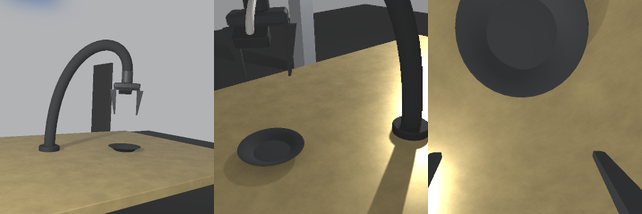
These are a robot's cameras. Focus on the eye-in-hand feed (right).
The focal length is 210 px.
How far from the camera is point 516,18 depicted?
0.779 ft

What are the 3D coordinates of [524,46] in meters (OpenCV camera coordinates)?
(-0.013, -0.074, 0.253)

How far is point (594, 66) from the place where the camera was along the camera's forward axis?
0.276 meters

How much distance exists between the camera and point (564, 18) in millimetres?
237

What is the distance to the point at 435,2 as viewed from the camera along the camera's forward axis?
226 millimetres

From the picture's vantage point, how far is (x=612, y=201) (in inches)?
16.05

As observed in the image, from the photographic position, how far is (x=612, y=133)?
0.330 m

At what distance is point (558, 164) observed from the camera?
35.4 centimetres

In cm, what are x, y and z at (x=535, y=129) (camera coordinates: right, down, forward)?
(0.1, 3.5, 31.7)

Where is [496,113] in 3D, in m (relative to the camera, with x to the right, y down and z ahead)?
(-0.057, 0.010, 0.299)

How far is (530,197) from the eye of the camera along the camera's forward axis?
38.9 centimetres

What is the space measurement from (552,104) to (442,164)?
212 millimetres

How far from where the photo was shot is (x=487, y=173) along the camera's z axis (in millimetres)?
353
